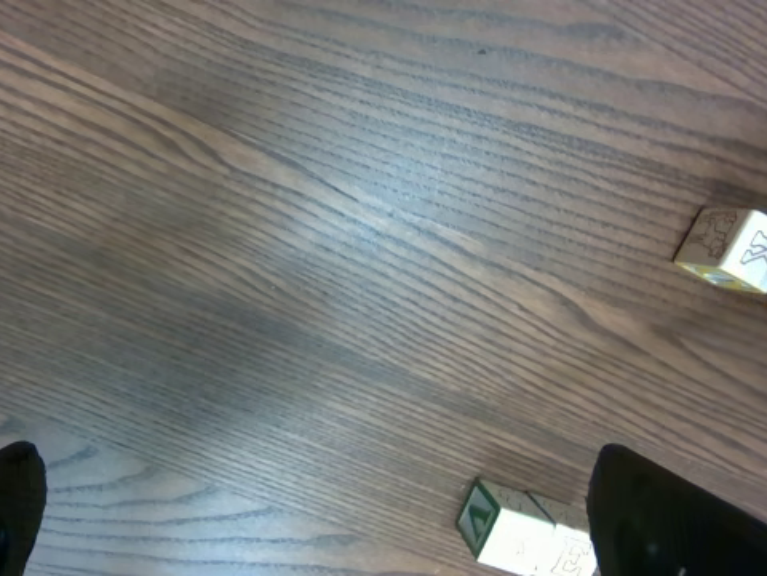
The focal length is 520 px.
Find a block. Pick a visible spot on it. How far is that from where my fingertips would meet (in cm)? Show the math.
Where the fingertips would meet: pixel (303, 473), depth ≈ 9.5 cm
Block: pixel (739, 247), depth ≈ 23.6 cm
Ahead = object depth - fingertip depth = 23.6 - 9.5 = 14.1 cm
Right of the fingertips ≈ 19.9 cm
Down from the fingertips ≈ -5.3 cm
Total distance = √(ahead² + right² + down²) = √(14.1² + 19.9² + (-5.3)²) = 25.0 cm
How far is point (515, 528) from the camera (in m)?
0.248
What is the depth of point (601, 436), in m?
0.279
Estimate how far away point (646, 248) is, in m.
0.264
